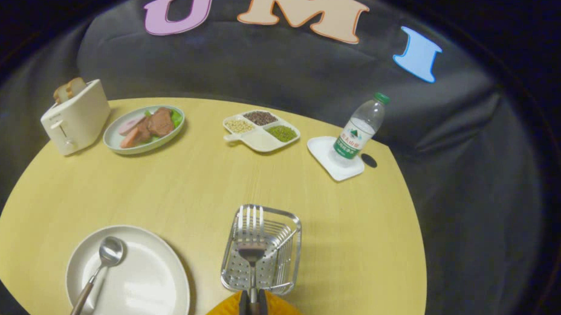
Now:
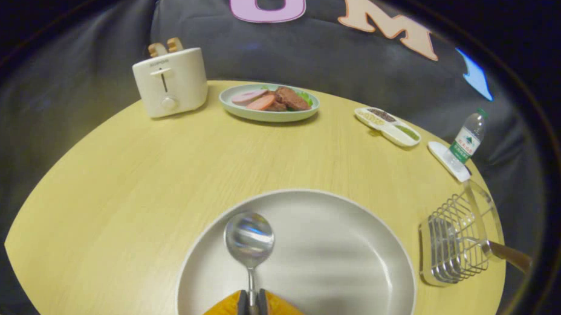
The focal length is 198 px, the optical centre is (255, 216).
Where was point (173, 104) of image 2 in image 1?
[73, 146]
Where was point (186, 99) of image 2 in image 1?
[81, 139]
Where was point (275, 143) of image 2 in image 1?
[131, 176]
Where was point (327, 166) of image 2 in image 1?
[162, 193]
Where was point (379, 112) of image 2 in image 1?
[260, 114]
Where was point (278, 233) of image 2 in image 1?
[114, 252]
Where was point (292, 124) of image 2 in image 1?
[153, 151]
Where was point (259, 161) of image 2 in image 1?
[116, 195]
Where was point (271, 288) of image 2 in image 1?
[112, 285]
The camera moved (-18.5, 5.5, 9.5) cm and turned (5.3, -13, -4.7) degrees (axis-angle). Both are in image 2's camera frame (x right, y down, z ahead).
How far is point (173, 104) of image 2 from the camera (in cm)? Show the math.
Same point in image 1: (73, 146)
Lens distortion: too large to triangulate
Depth ≈ 30.8 cm
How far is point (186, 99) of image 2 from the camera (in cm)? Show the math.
Same point in image 1: (81, 139)
Lens distortion: too large to triangulate
Depth ≈ 31.3 cm
